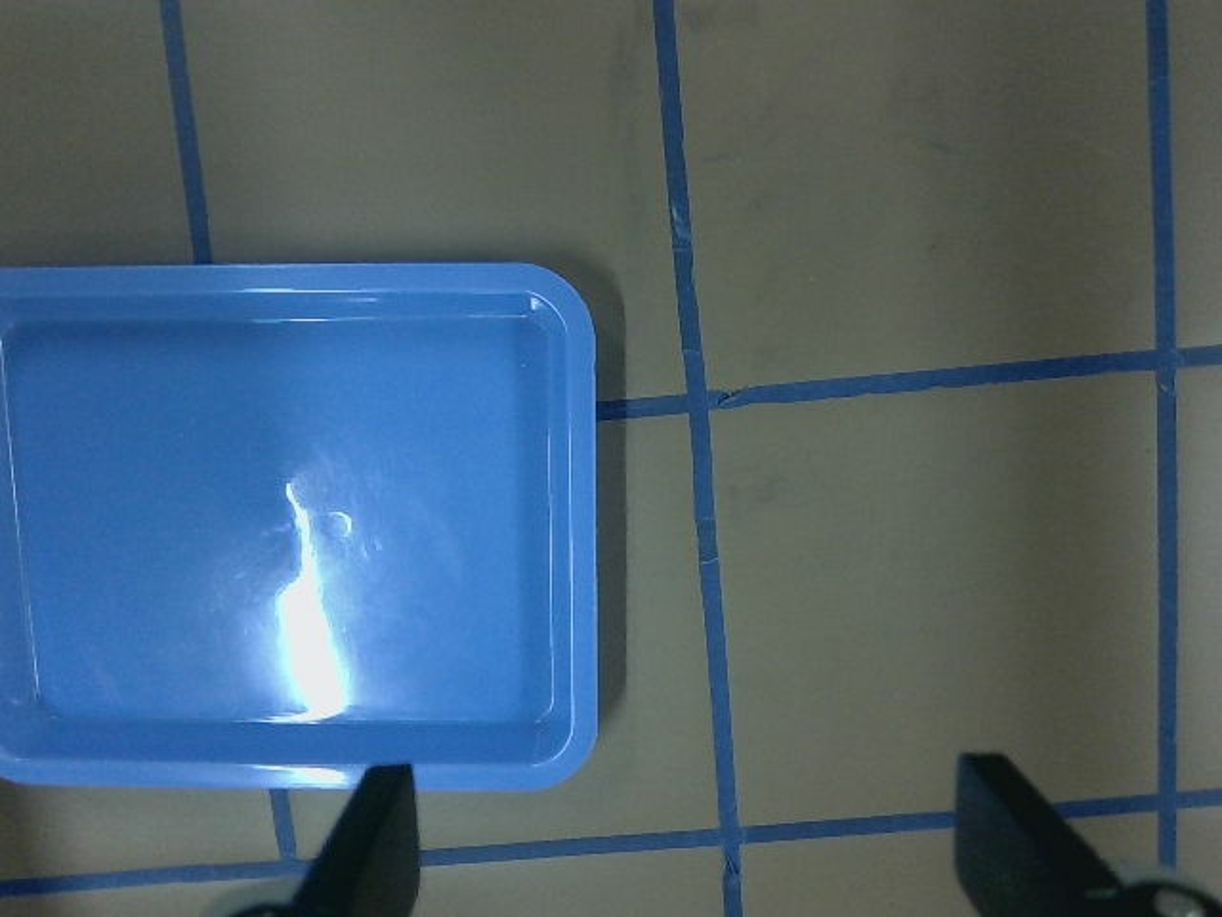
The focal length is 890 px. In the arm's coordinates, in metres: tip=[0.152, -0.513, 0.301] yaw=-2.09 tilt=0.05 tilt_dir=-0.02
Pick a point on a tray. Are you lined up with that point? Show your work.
Tray: pixel (298, 501)
Spot straight below the gripper: (654, 530)
Error right in the image ≈ -0.187 m
Error up in the image ≈ 0.019 m
Image right, in the arm's axes = (cos(yaw), sin(yaw)) = (cos(-2.09), sin(-2.09)) = (-0.496, -0.868)
Image up, in the arm's axes = (-sin(yaw), cos(yaw)) = (0.868, -0.496)
Move = error right × image right + error up × image up = -0.187 × (-0.496, -0.868) + 0.019 × (0.868, -0.496) = (0.109, 0.153) m
Goal = tip + move = (0.152, -0.513) + (0.109, 0.153) = (0.261, -0.360) m
Distance to move = √(0.109² + 0.153²) = 0.188 m
Lined up (within 0.02 m)? 0.188 ≥ 0.02, so no
